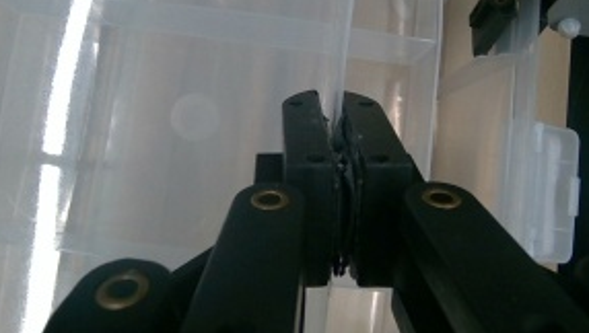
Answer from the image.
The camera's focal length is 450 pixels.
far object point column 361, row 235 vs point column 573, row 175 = point column 573, row 175
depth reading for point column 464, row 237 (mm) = 67
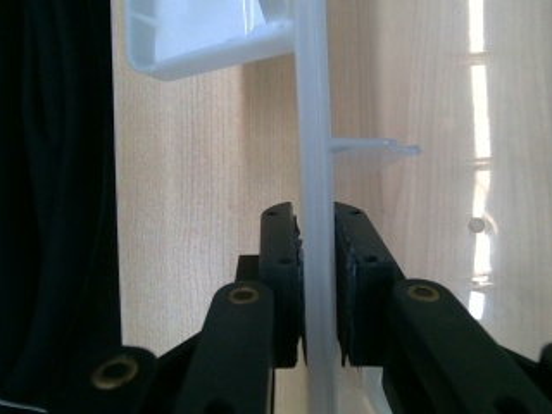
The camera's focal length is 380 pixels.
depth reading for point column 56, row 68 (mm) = 172
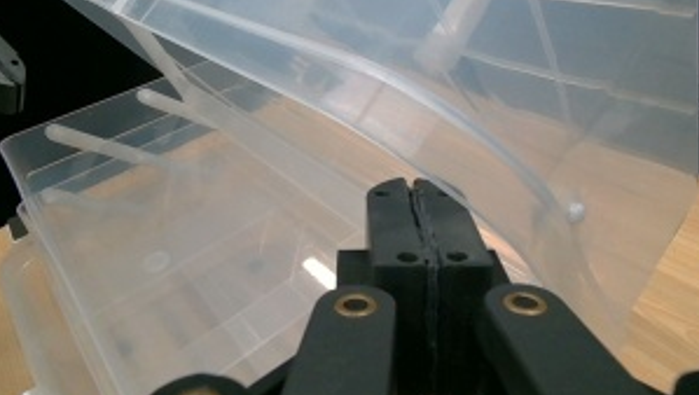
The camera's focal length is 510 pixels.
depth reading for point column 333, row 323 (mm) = 66
